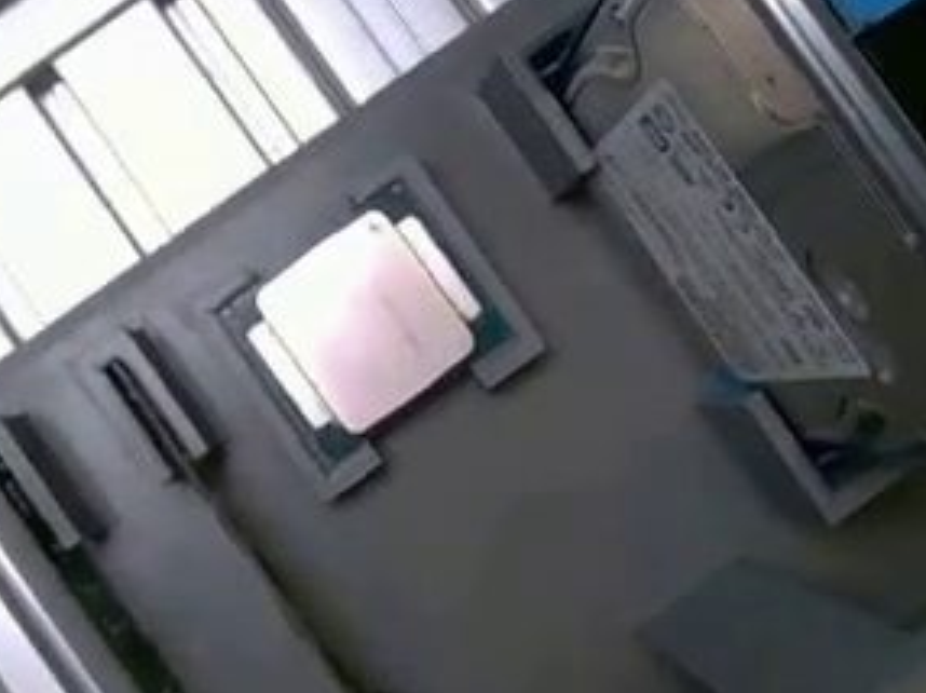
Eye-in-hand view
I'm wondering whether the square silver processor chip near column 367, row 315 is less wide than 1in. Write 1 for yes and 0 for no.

0

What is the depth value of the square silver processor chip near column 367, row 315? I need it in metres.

Approximately 0.298m

